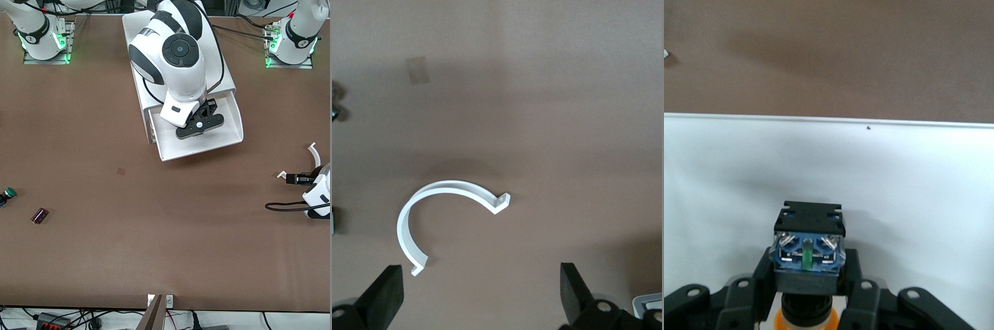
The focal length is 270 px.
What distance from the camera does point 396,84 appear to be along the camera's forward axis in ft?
1.039

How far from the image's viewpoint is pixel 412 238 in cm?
40.7

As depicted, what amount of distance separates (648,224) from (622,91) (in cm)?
19.6

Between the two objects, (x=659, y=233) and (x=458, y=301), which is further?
(x=458, y=301)

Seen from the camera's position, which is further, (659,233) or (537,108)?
(659,233)

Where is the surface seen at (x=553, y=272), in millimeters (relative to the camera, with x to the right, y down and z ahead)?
(89, 171, 418)

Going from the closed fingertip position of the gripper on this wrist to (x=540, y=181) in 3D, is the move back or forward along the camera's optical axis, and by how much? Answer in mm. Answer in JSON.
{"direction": "forward", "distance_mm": 192}

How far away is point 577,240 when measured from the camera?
39.0 cm

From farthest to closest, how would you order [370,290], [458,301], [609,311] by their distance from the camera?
[458,301] > [370,290] > [609,311]

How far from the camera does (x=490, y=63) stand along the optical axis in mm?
302

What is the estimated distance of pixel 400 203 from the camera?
383mm

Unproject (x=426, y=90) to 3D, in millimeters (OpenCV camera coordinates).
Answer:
(-84, -88, 317)

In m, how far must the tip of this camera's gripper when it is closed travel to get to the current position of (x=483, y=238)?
0.240

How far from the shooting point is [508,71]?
304 mm

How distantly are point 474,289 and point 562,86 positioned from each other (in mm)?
348

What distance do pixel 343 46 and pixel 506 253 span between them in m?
0.346

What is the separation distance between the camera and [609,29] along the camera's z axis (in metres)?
0.281

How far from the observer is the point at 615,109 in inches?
12.33

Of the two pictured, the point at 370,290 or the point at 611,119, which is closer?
the point at 370,290

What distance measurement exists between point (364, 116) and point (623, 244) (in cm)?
39.9

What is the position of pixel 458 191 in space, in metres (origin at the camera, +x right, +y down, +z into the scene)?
(-0.049, 0.035, 0.347)

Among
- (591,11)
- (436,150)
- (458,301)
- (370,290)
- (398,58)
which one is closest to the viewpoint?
(370,290)

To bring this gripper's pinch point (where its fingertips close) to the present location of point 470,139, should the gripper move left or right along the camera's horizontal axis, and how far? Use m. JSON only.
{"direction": "left", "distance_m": 0.025}

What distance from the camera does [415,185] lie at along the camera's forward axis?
0.369 m

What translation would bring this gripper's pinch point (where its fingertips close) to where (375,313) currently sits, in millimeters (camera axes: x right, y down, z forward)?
(-46, 2, -46)

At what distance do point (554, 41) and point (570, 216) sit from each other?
228mm

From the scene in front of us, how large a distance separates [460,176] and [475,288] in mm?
209
